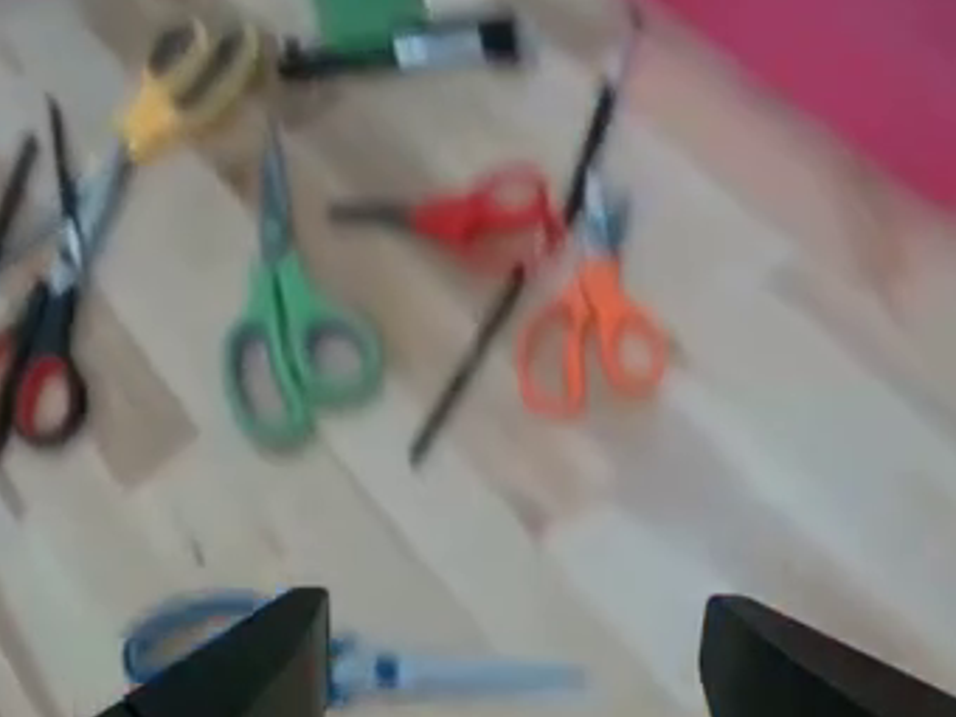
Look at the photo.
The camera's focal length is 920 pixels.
Fingertips to the blue scissors at <372, 676>: how far?
That's about 11.0 inches.
